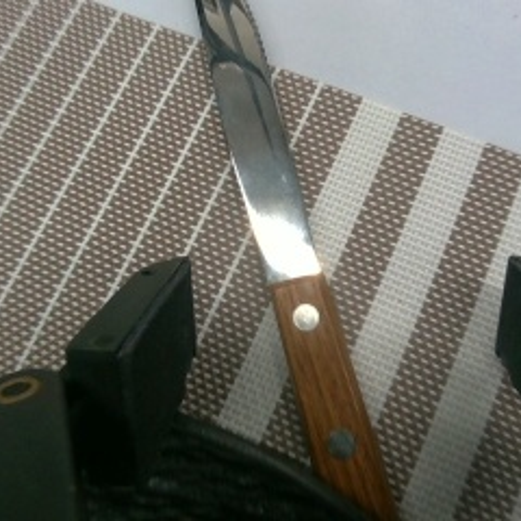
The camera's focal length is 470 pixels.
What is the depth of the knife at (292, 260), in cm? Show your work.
True size ≈ 1.2 cm
Endpoints: (265, 268), (315, 254)
Size in the image = √((315 - 265)² + (268 - 254)²) = 52 px
Depth = focal length · true size / size in the image = 470 · 1.2 / 52 = 10.8 cm
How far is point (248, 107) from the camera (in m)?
0.123
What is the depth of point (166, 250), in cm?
11.9
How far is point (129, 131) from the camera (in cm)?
12.7
